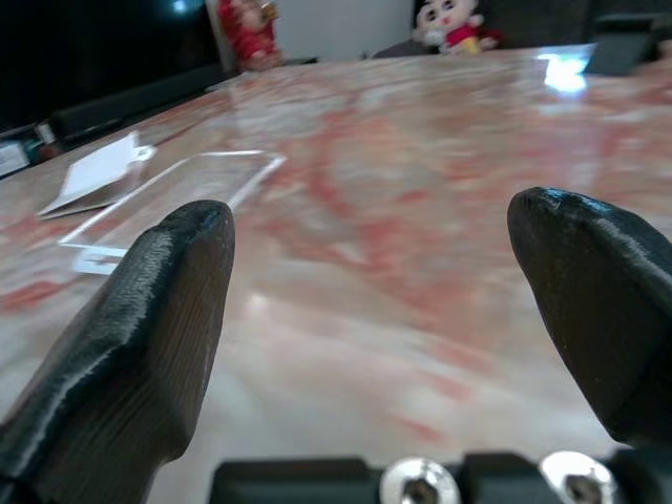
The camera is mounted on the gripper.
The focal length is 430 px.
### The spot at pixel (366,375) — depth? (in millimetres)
188 mm

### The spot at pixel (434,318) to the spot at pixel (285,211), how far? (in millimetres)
163 mm

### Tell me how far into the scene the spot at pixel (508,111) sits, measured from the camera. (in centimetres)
46.2 cm

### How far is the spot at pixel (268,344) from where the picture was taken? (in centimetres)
21.4 cm

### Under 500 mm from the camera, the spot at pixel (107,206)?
yes

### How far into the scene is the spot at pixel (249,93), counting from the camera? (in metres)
0.763 m

